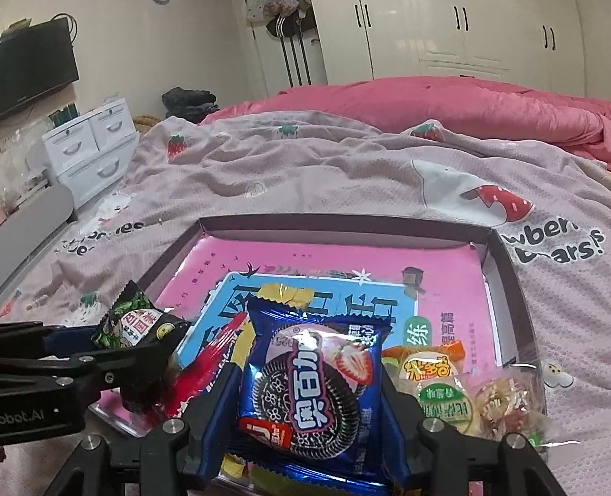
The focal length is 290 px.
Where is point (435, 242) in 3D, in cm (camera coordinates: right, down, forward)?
(11.5, -0.8, 24.4)

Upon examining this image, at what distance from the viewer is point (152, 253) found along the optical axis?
0.302 metres

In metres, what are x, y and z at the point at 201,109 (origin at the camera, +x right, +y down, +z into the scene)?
(-0.737, -1.029, 1.851)

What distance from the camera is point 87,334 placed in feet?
0.462

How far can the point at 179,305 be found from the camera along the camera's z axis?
9.49 inches

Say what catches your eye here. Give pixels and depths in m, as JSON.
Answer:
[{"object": "blue strawberry cookie packet", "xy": [310, 384], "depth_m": 0.090}]

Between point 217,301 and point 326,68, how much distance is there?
2.568m

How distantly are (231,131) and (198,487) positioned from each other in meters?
0.610

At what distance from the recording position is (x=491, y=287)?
0.635 feet

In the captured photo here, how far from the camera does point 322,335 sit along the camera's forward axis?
0.333ft

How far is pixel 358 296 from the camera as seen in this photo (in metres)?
0.216

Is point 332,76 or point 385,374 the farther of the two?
point 332,76

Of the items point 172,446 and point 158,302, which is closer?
point 172,446

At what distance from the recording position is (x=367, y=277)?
9.12 inches

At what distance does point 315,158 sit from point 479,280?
0.316m

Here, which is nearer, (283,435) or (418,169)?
(283,435)

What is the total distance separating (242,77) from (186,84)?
95.1cm

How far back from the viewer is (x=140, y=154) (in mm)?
607
